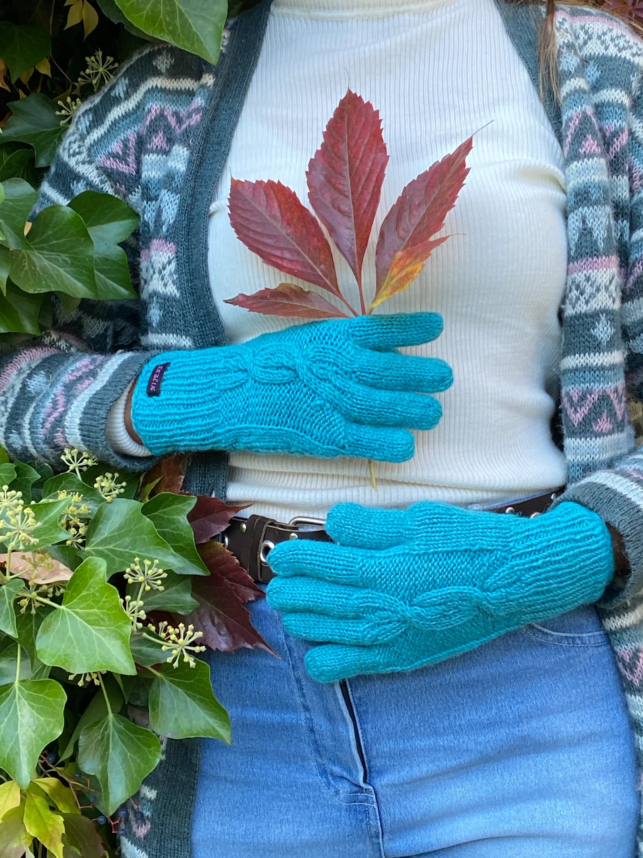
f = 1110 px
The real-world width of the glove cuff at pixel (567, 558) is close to 3.1 in.
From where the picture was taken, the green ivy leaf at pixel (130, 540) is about 29.9 in away.
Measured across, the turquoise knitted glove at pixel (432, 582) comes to 4.5 in.
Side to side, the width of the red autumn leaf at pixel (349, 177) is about 2.1 in.
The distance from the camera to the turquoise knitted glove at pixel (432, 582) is 31.3 in.
